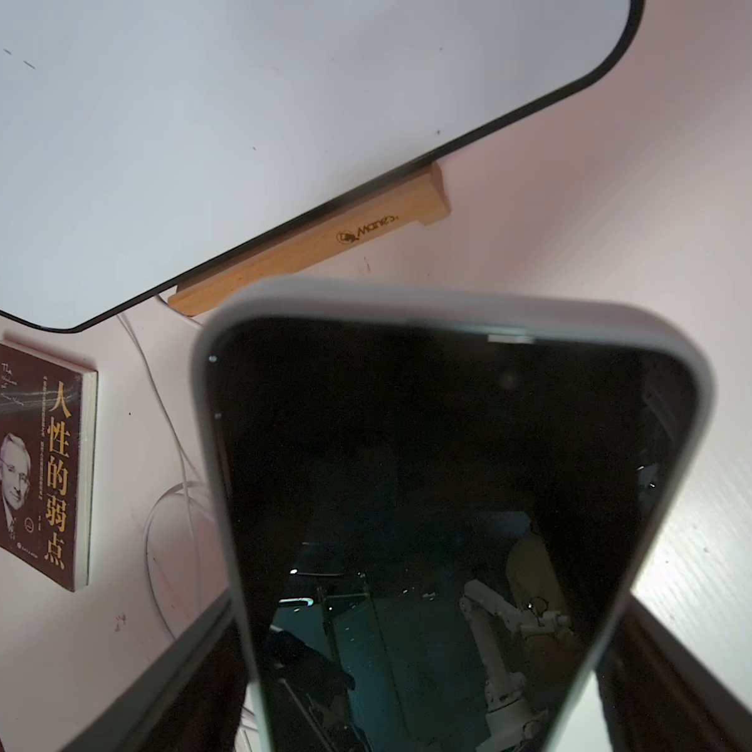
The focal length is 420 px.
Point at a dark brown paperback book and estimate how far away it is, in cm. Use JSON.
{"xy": [46, 393], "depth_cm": 41.0}
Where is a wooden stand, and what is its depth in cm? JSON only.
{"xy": [413, 199], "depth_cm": 21.4}
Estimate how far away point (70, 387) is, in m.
0.396
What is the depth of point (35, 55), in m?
0.164
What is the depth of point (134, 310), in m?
0.374
